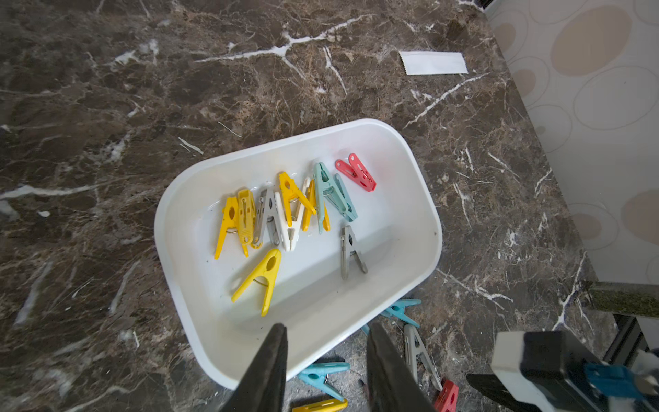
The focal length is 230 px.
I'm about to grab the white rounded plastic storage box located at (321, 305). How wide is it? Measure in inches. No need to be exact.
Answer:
6 inches.
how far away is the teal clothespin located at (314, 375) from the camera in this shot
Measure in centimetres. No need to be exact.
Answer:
23 centimetres.
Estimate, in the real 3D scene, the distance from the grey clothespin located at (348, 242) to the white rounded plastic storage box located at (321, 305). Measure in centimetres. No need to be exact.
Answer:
7 centimetres.
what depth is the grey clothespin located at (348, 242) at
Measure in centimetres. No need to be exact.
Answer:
26 centimetres.
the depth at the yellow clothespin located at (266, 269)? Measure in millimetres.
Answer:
220 millimetres.
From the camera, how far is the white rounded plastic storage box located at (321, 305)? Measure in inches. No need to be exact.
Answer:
10 inches.
